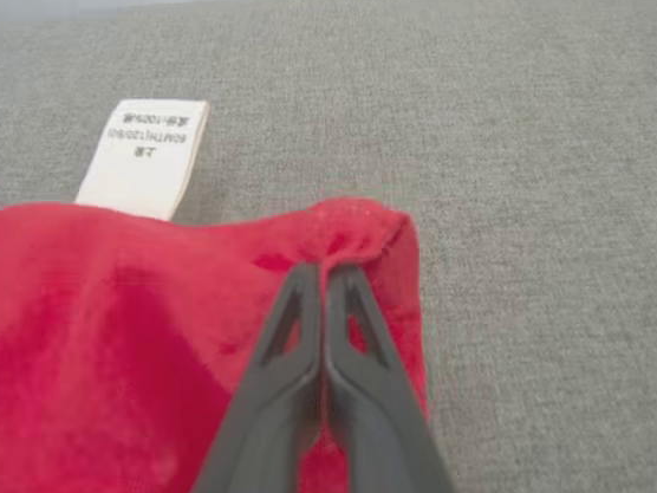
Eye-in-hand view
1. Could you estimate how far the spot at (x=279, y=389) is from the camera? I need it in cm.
That's 7.7 centimeters.
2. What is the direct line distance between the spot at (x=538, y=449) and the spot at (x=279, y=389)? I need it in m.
Looks like 0.067 meters.
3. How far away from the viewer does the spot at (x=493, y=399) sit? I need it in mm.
I'd estimate 123 millimeters.
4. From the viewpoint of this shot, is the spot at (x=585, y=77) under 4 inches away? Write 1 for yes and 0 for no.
0
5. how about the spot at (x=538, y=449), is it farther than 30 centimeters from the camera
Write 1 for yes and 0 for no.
0
